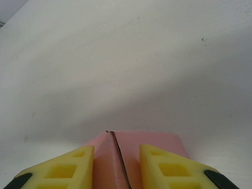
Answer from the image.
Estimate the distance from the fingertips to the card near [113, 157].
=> 0.5 cm
